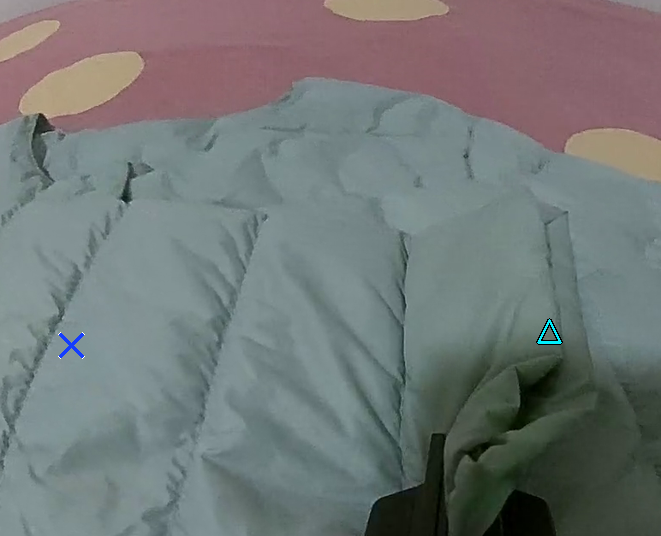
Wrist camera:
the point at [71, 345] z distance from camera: 155 mm
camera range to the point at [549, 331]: 118 mm
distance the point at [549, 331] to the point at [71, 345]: 143 mm
